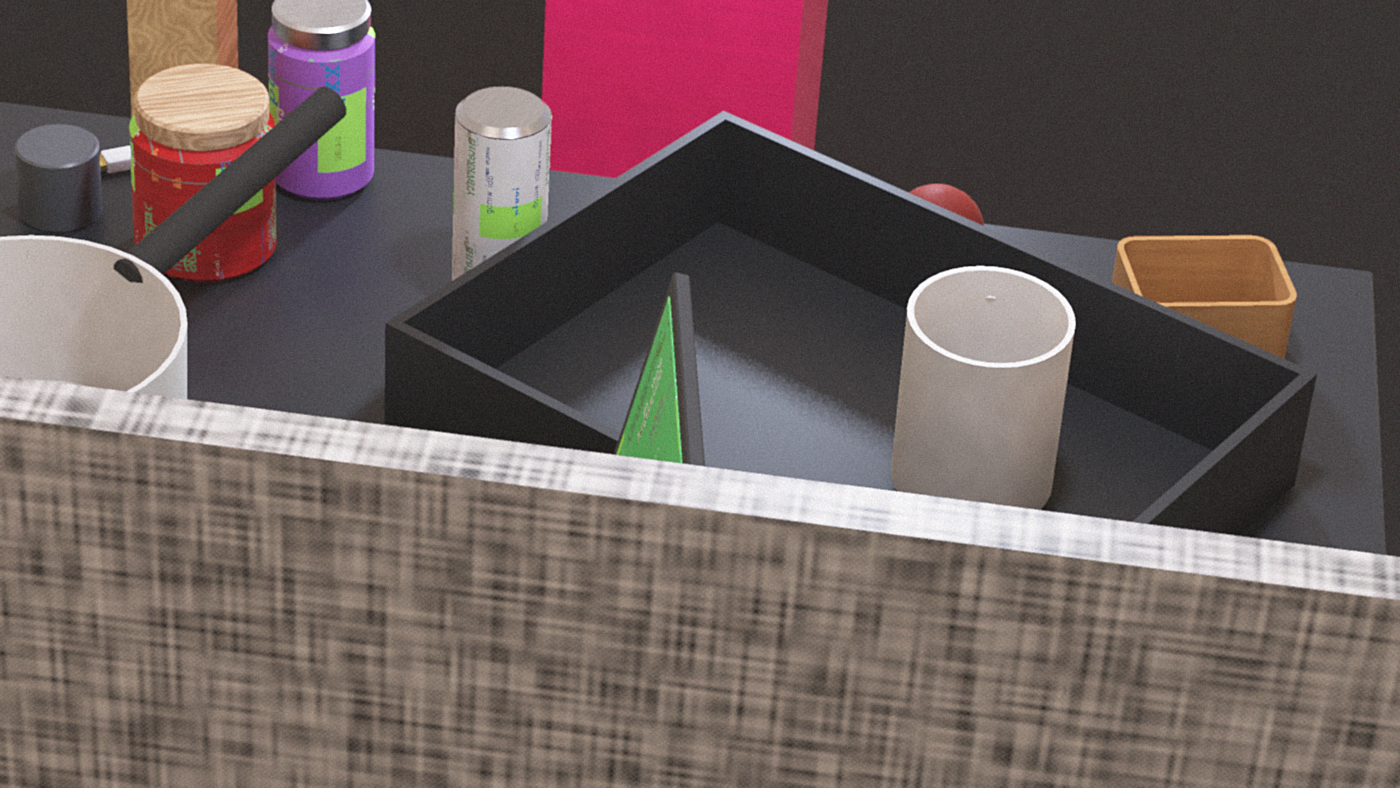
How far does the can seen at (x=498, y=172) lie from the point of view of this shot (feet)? 6.2 feet
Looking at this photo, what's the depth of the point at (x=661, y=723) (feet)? 3.4 feet
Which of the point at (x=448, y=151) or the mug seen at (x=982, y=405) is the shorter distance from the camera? the mug seen at (x=982, y=405)
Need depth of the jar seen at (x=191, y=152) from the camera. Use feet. 6.3 feet
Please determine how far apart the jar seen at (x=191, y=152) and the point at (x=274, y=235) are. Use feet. 0.3 feet
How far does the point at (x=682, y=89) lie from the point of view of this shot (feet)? 10.4 feet
